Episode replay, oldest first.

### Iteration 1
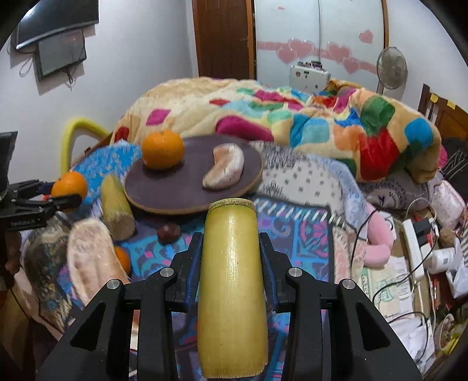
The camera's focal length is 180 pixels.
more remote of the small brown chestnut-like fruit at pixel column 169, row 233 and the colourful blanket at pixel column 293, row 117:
the colourful blanket
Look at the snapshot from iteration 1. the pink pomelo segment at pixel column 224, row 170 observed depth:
213 mm

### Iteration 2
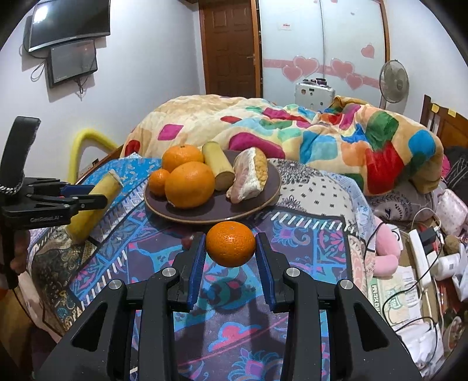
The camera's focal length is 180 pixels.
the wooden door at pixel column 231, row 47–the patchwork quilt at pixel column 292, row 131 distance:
2380 mm
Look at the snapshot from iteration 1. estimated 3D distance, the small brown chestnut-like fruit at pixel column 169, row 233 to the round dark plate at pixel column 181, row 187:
76 mm
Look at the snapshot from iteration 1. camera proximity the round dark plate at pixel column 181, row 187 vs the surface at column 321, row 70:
the round dark plate at pixel column 181, row 187
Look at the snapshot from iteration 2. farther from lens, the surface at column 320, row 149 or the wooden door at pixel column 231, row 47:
the wooden door at pixel column 231, row 47
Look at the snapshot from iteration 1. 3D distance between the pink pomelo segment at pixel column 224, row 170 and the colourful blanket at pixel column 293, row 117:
371 mm
